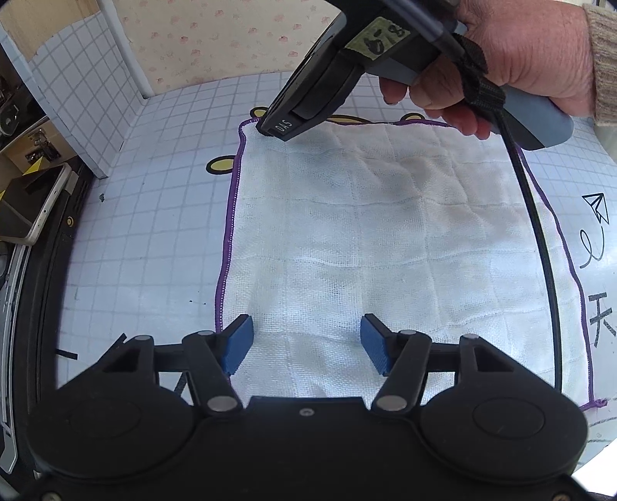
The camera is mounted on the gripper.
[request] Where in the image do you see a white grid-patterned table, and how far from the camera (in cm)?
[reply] (162,216), 21cm
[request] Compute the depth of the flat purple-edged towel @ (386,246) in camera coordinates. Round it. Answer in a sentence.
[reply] From where the picture was taken, the flat purple-edged towel @ (386,246) is about 19cm away.
